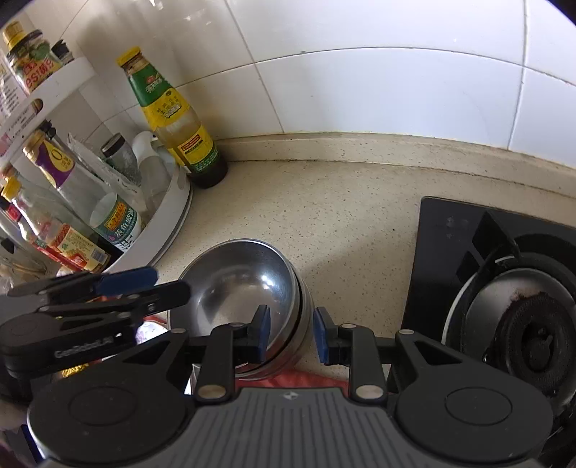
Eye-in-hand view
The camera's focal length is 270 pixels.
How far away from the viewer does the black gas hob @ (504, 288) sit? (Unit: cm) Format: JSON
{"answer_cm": 19.9}
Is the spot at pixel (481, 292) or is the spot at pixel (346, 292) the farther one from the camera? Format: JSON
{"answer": "spot at pixel (346, 292)"}
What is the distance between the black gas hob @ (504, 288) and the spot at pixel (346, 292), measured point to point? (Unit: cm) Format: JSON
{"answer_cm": 16.9}
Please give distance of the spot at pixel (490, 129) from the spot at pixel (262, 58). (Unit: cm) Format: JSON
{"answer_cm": 29.9}
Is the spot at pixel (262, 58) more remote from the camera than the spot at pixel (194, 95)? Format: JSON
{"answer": false}
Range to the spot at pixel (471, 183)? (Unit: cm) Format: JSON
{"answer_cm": 28.7}
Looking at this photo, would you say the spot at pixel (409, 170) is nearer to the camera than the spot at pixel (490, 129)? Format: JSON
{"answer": false}
